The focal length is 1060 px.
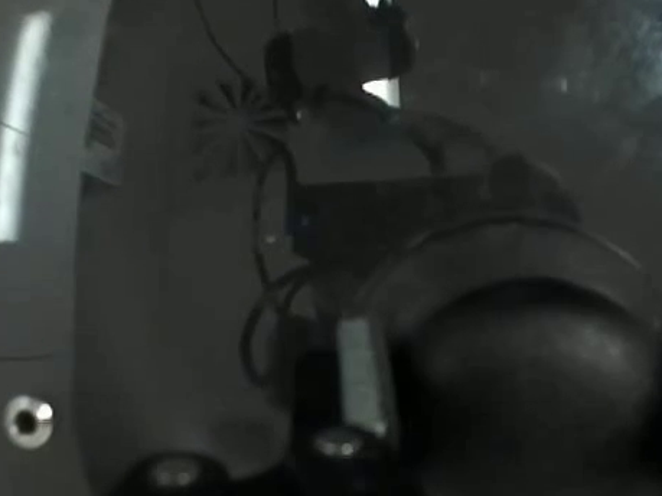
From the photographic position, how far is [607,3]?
0.664 ft

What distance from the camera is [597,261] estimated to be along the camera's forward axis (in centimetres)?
16.8

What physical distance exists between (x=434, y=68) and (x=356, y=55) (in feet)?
0.050

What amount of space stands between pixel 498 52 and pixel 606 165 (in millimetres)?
30

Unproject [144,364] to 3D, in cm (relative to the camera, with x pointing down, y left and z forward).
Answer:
(2.3, 3.7, 21.2)

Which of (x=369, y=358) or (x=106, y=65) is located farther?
(x=106, y=65)

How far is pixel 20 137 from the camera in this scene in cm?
20.6

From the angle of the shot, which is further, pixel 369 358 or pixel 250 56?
pixel 250 56

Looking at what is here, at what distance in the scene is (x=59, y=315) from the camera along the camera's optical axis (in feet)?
0.692

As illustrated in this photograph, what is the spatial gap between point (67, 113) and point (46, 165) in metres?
0.011

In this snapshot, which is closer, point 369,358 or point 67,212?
point 369,358

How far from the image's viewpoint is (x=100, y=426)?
21.3 cm

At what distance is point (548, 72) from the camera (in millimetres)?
204

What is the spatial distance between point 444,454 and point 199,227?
7.8 centimetres

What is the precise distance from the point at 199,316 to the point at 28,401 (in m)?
0.039

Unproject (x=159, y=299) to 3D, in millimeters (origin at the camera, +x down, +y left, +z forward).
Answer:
(10, 34, 211)

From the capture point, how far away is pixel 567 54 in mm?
204

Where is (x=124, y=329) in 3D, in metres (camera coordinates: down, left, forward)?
(0.016, 0.041, 0.211)

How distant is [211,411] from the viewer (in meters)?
0.212

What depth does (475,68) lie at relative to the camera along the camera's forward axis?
205 mm

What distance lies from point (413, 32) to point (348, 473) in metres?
0.108
